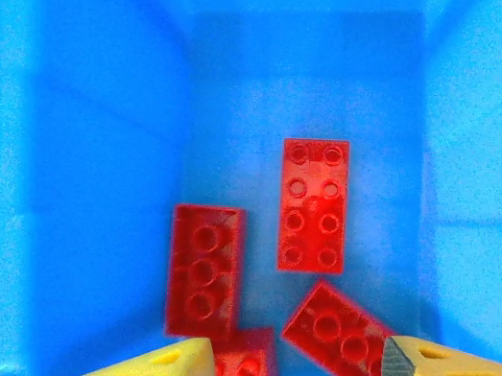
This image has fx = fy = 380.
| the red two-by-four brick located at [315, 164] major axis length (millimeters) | 63 |
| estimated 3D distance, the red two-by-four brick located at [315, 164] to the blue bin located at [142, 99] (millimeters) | 81 |
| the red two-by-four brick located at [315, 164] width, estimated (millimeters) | 31 |
